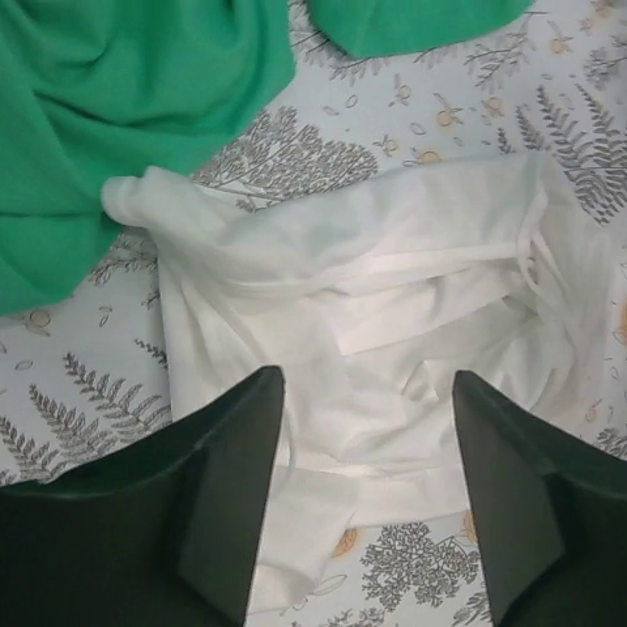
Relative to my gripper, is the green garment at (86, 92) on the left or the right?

left

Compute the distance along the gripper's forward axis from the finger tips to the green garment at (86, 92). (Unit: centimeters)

~10.2 centimeters

